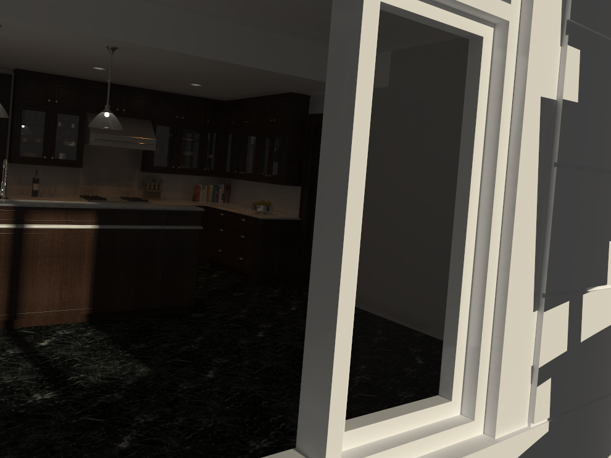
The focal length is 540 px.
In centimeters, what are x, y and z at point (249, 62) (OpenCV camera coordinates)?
(-59, -173, 553)

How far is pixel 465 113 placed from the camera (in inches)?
82.8

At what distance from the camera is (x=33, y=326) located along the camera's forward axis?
488cm

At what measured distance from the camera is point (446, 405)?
216 centimetres

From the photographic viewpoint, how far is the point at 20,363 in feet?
13.3

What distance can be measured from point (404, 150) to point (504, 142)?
12.7 ft

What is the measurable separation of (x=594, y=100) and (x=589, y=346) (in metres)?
1.11

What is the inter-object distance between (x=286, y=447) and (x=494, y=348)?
1.51m

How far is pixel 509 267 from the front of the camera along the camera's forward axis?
2.11 metres

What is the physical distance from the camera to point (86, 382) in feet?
12.5

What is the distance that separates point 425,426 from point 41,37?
4.76m

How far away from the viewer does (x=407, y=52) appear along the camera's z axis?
19.2 ft

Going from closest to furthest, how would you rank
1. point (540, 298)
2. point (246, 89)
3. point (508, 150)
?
point (508, 150) → point (540, 298) → point (246, 89)

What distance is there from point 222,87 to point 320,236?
19.3 ft

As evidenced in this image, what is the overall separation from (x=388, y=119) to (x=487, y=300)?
13.9ft

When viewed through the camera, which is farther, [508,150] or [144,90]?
[144,90]

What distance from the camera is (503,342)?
7.02ft

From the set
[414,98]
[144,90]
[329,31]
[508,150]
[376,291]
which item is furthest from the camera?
[144,90]

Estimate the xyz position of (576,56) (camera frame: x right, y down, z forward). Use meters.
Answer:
(1.11, -0.71, 2.18)

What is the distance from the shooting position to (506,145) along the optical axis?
2089mm

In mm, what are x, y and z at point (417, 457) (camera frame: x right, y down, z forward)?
(393, 798, 1990)

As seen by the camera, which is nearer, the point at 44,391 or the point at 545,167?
the point at 545,167
